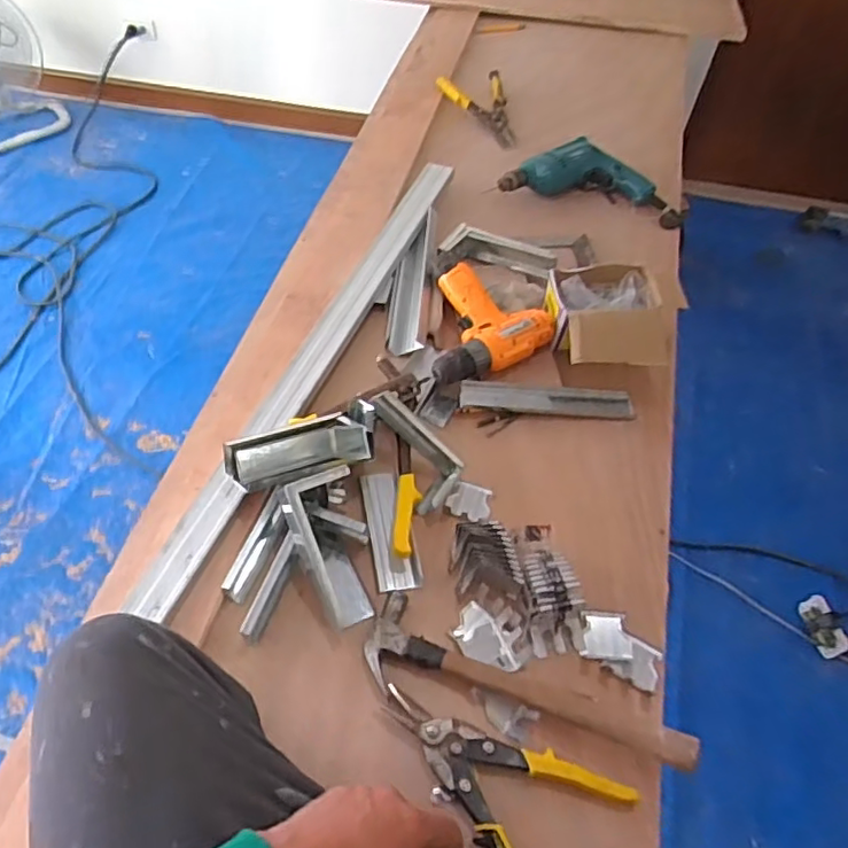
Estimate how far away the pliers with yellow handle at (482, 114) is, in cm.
136.5
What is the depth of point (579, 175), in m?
1.177
